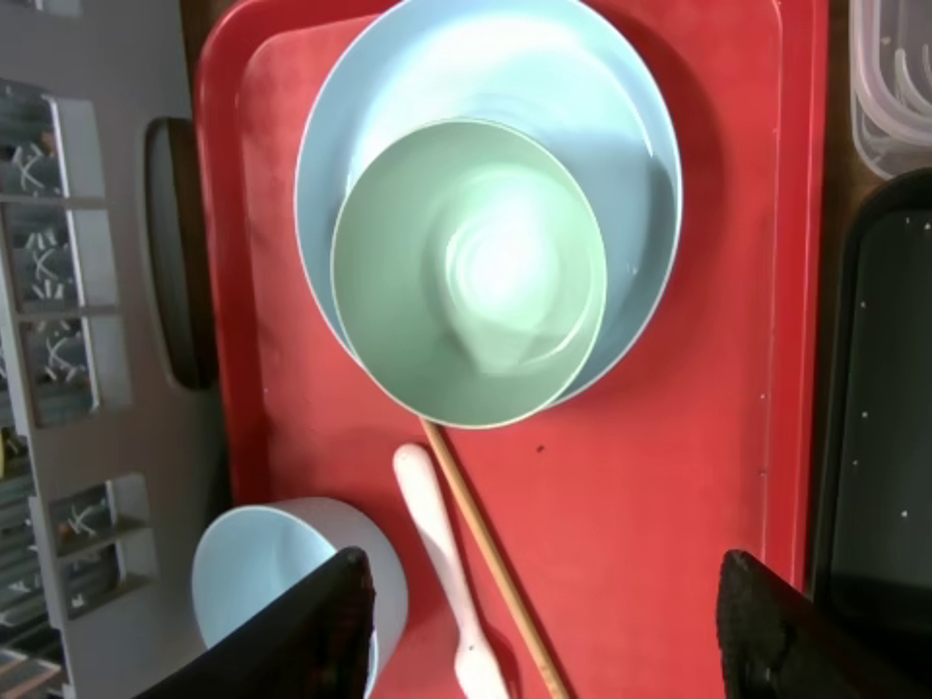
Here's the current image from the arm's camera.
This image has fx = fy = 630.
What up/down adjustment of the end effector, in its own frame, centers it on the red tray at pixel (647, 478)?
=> 3.9 in down
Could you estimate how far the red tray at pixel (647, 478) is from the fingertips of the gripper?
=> around 7.6 in
